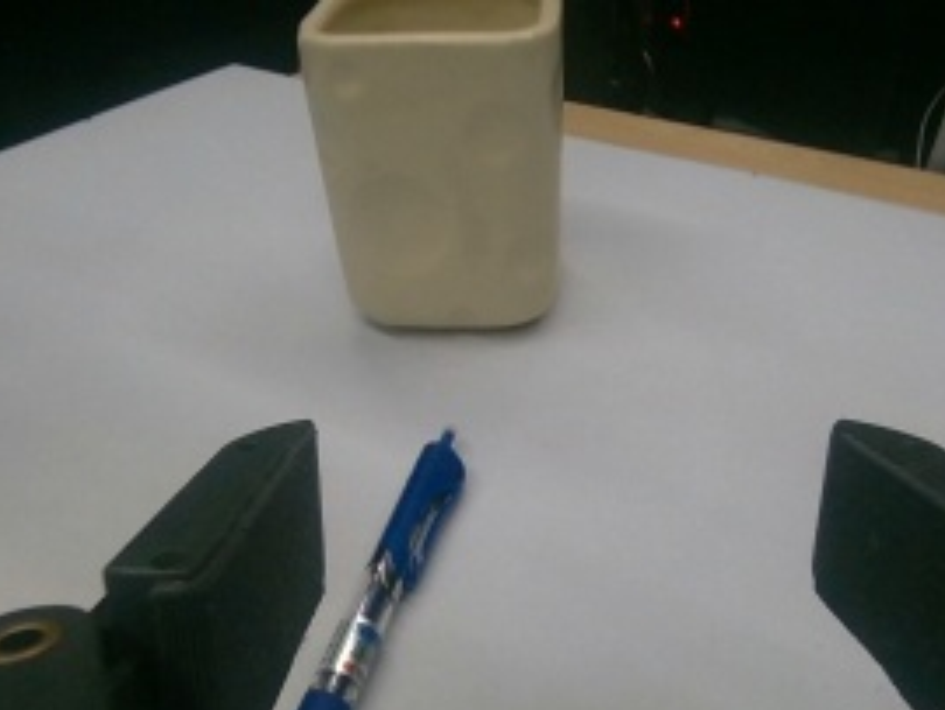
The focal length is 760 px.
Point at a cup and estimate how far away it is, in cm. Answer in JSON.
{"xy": [432, 75], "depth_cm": 22.5}
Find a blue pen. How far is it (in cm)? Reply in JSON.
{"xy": [397, 568], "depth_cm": 20.2}
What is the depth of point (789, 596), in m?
0.197
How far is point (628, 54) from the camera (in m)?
1.718
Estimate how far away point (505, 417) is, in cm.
25.6
